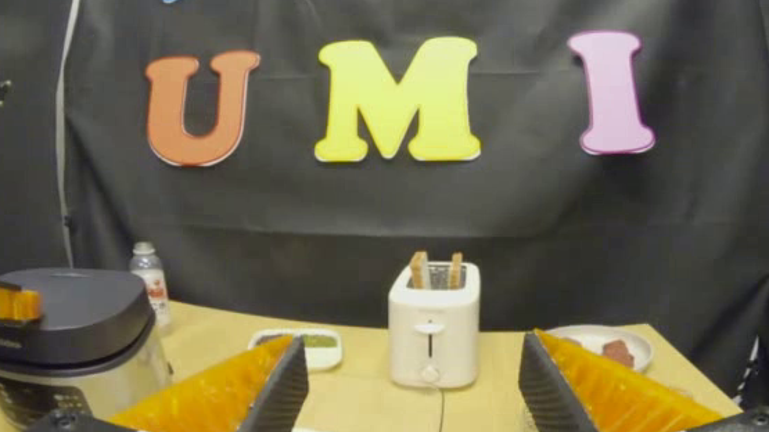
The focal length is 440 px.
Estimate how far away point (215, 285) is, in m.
0.941
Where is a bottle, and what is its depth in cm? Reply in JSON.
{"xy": [147, 265], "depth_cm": 66.8}
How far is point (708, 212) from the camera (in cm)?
81.1
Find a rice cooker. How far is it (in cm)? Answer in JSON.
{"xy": [79, 362], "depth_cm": 28.5}
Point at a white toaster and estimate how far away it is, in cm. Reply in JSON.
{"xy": [431, 309], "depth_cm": 55.6}
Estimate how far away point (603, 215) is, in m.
0.858
